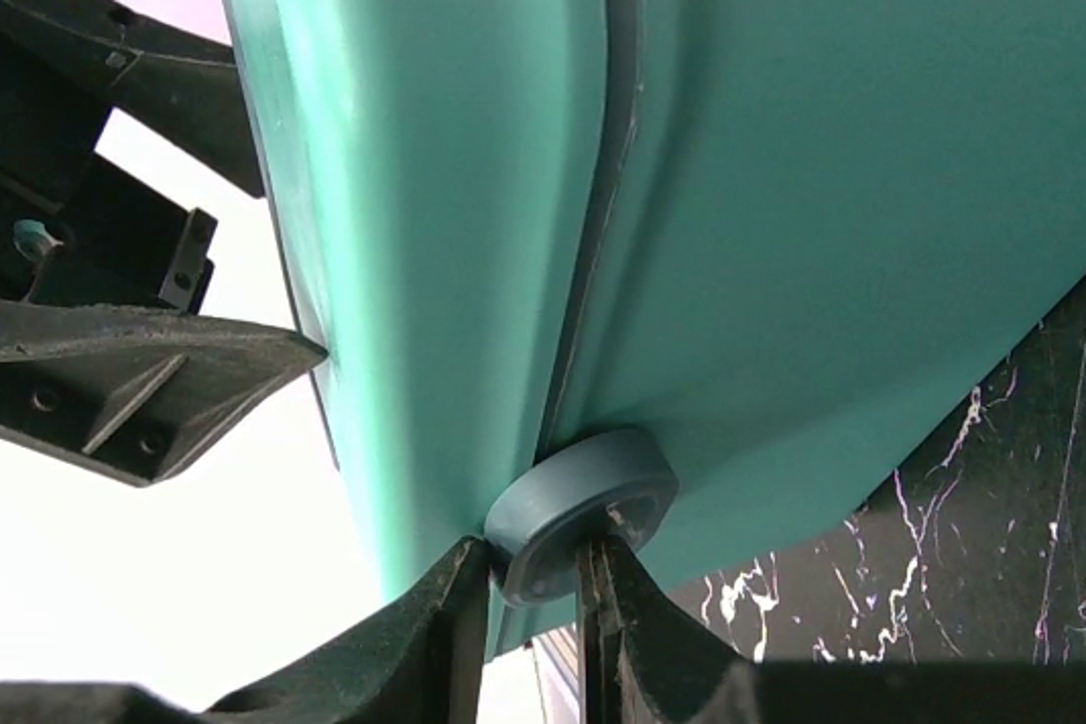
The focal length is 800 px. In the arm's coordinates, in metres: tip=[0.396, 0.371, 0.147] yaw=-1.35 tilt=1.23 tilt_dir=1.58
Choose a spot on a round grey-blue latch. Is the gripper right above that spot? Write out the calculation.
Round grey-blue latch: at (605, 487)
Spot straight below the gripper: (1047, 411)
Error right in the image ~ 0.011 m (measured parallel to the ground, though from here the point appears left of the landing spot)
Error up in the image ~ 0.020 m (measured parallel to the ground, though from here the point appears below the landing spot)
Image right, in the arm's axes = (cos(yaw), sin(yaw)) = (cos(-1.35), sin(-1.35)) = (0.219, -0.976)
Image up, in the arm's axes = (-sin(yaw), cos(yaw)) = (0.976, 0.219)
Move = error right * image right + error up * image up = 0.011 * (0.219, -0.976) + 0.020 * (0.976, 0.219) = (0.022, -0.006) m
New position = tip + move = (0.396, 0.371) + (0.022, -0.006) = (0.418, 0.365) m
Length of the move = sqrt(0.022**2 + (-0.006)**2) = 0.023 m
Lined up (within 0.02 m)? 0.023 >= 0.02, so no
